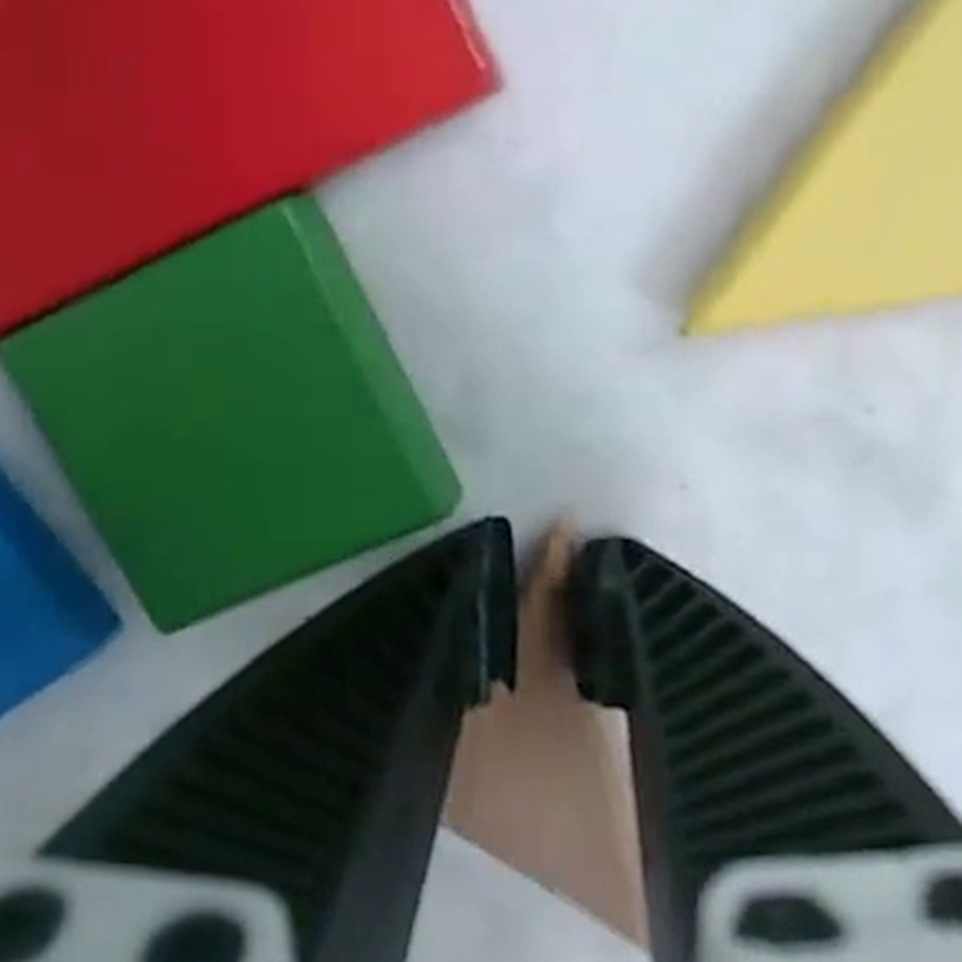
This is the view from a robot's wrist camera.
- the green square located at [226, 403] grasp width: 37 mm.
